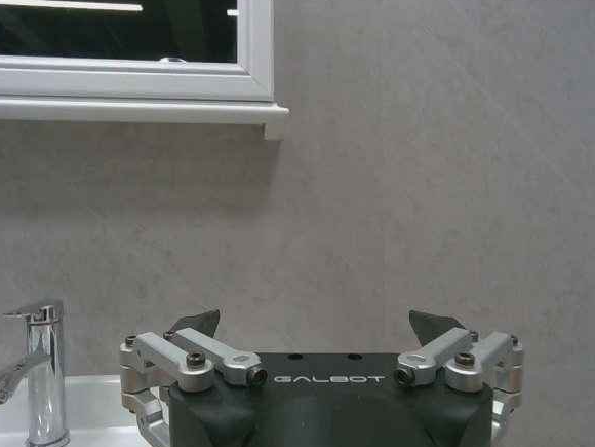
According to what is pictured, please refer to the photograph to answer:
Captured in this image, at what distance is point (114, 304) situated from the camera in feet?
2.003

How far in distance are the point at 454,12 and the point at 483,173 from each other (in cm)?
27.9

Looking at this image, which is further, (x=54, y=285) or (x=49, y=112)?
(x=54, y=285)

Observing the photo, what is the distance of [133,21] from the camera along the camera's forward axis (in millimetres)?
576

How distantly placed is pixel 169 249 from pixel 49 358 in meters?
0.214

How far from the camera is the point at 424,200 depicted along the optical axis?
0.672m

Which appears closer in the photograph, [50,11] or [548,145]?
[50,11]

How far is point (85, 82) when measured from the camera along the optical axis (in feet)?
1.686

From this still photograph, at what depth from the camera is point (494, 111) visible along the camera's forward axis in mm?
688

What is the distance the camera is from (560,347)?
68.5 cm

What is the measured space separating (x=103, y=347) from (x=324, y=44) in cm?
59.6

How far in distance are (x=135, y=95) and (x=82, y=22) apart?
0.163m

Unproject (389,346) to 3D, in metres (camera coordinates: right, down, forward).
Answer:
(0.152, 0.204, 0.662)

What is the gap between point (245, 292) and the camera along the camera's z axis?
2.089ft

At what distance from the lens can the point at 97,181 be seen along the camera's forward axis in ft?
2.020

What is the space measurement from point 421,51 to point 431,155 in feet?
0.581

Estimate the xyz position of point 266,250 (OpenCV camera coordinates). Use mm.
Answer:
(-50, 43, 643)

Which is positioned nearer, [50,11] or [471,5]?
[50,11]

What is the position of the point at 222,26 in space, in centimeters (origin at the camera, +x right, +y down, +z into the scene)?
(-10.7, -28.0, 56.5)

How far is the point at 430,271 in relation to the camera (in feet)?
2.200

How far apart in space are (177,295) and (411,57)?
54.9 centimetres

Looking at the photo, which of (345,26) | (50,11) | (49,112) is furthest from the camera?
(345,26)

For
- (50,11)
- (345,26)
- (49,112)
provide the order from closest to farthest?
(49,112) → (50,11) → (345,26)
